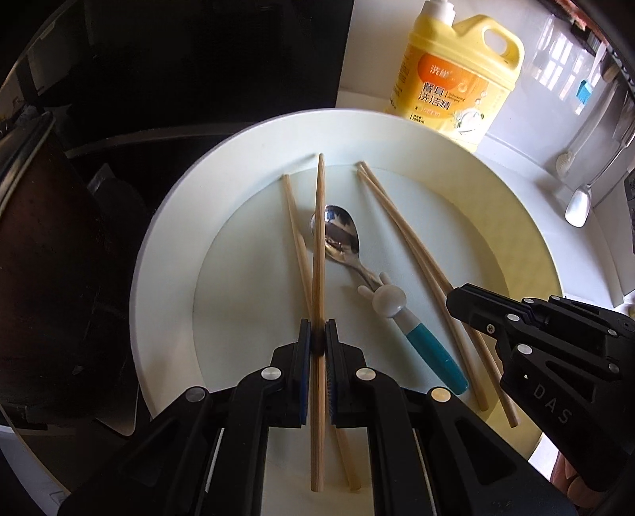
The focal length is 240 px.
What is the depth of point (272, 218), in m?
0.178
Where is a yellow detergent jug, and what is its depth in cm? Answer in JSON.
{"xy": [453, 85], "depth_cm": 17.2}
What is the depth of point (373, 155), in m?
0.203
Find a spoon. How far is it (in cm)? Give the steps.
Position in the image: (342, 241)
Opposite edges: (330, 257), (359, 244)
Span in the image = √((359 − 330)² + (257 − 244)²) = 32 px
Real span ≈ 2.2 cm
Depth = focal length × real span ÷ span in the image = 240 × 2.2 ÷ 32 = 16.5 cm
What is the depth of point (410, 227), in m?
0.188
